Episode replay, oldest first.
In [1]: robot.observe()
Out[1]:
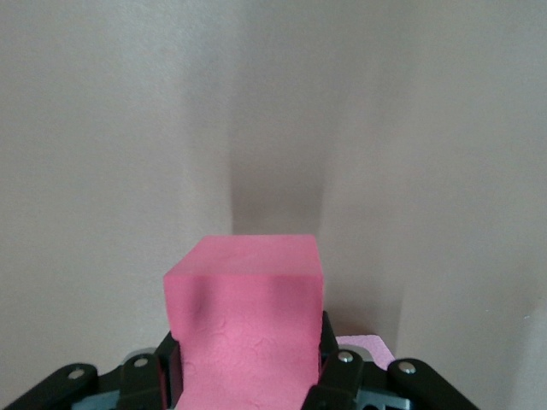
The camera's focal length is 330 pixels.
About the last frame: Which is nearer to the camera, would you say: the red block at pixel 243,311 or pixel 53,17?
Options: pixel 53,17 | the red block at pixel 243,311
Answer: the red block at pixel 243,311
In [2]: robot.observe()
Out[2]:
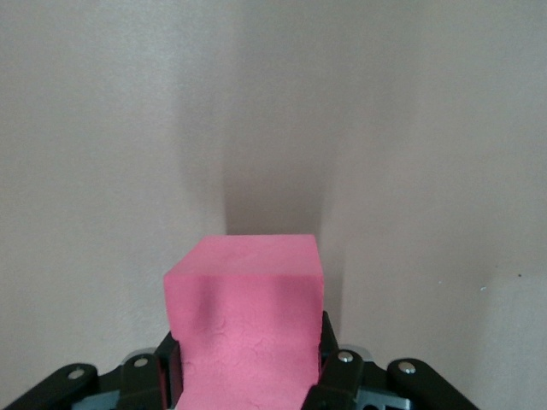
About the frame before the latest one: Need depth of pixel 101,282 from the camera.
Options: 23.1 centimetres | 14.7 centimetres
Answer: 23.1 centimetres
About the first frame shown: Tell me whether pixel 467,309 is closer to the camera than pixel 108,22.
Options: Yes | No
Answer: No
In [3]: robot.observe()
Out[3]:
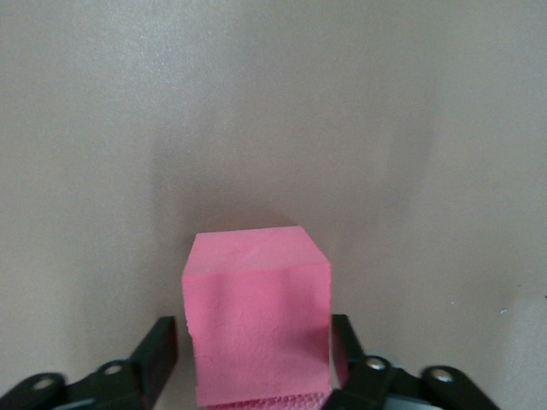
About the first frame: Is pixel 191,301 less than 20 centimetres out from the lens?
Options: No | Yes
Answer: Yes
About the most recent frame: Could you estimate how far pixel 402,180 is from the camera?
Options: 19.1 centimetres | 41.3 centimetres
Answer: 19.1 centimetres
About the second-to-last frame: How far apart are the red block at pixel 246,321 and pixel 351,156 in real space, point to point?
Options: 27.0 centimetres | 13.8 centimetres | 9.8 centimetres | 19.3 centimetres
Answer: 13.8 centimetres
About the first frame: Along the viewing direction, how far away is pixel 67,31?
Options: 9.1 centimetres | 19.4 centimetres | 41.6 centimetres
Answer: 19.4 centimetres
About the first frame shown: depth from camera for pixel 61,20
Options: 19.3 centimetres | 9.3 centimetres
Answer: 19.3 centimetres
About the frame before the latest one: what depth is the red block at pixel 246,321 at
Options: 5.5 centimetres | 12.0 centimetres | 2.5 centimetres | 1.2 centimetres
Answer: 12.0 centimetres
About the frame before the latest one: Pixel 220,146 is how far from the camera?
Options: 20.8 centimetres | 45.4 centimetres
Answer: 20.8 centimetres
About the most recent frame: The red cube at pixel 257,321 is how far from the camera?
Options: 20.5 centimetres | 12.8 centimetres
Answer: 12.8 centimetres
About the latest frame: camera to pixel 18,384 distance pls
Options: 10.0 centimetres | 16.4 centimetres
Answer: 10.0 centimetres
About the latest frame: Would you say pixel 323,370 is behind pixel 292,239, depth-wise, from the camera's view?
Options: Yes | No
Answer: No
